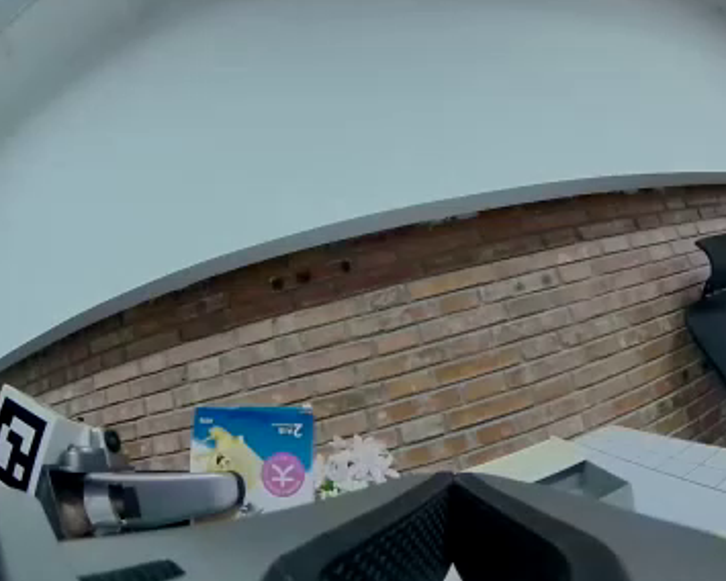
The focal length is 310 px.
Operator: In terms of distance from the camera, by what margin does the spot at (326,440) exceed the carton at pixel (256,455)?
Robot: by 556 mm
Operator: Say the depth of the spot at (395,236).
Robot: The camera is 878 mm from the spot at (395,236).
Operator: What's the distance from my viewpoint to the spot at (193,121)?
Robot: Around 940 mm.
Operator: Guess how far the spot at (193,287) is from the lens.
Robot: Approximately 951 mm.
Operator: How far does the camera sit from the spot at (260,500)?
Robot: The depth is 184 mm.
